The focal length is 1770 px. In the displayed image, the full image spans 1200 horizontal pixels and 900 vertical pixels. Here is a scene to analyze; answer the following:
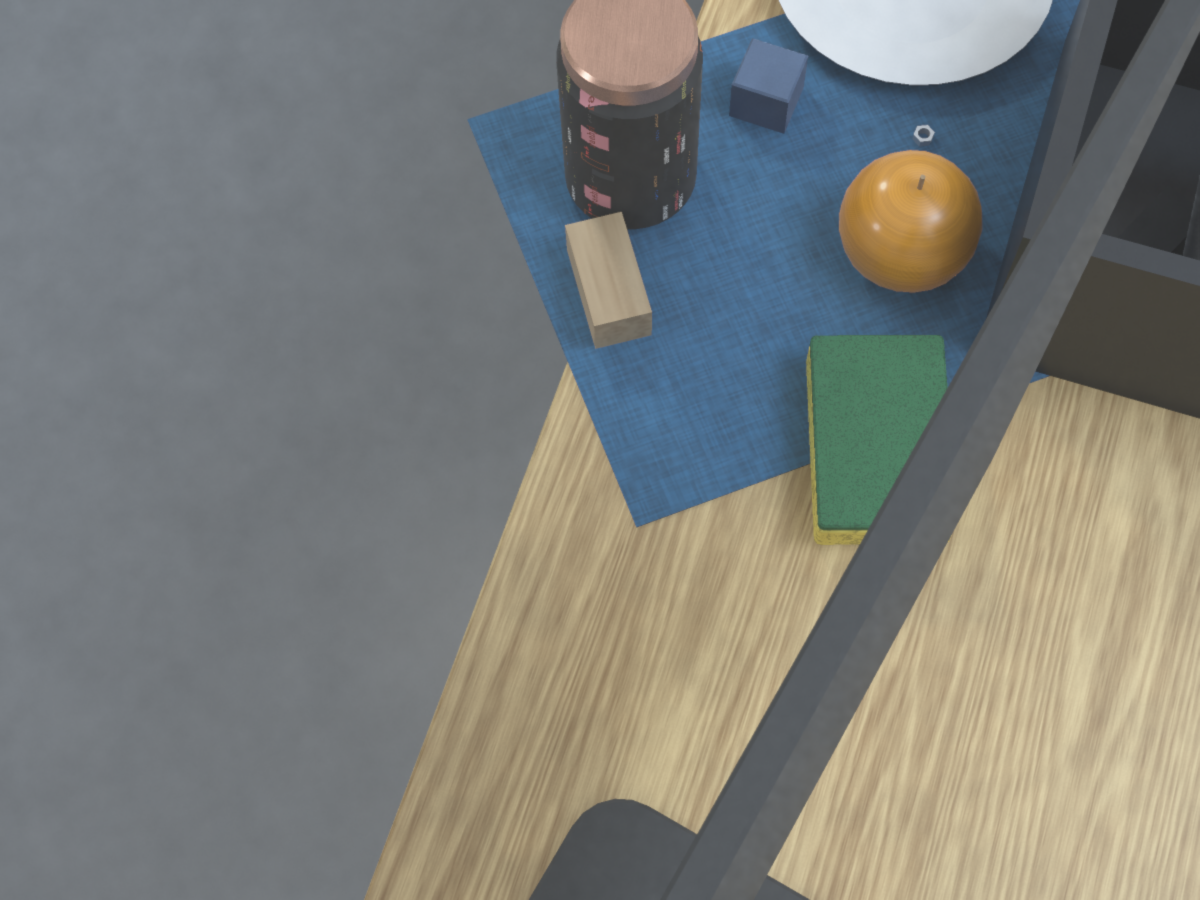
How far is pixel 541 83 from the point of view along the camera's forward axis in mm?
1958

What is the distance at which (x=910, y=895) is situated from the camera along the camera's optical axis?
2.602 feet

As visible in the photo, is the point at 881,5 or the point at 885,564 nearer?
the point at 885,564

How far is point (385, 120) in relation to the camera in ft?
6.377

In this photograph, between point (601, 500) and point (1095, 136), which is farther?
point (601, 500)

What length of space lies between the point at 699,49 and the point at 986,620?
303mm

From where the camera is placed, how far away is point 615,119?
2.708 ft

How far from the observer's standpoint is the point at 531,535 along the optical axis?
0.863 meters

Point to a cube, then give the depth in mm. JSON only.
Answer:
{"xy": [768, 85], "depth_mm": 921}

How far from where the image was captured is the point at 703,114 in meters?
0.952

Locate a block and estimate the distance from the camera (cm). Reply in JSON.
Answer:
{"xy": [608, 280], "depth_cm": 88.5}

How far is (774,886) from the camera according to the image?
786 millimetres

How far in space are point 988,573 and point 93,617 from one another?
1119 mm

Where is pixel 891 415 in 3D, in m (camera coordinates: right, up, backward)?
(0.140, 0.017, -0.852)

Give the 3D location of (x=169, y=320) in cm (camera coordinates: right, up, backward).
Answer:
(-45.1, 13.6, -185.5)

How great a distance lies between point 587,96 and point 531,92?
3.785 ft

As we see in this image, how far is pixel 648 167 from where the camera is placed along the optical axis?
2.838 ft

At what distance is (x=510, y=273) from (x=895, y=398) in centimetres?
105.2

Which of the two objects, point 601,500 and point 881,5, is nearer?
point 601,500
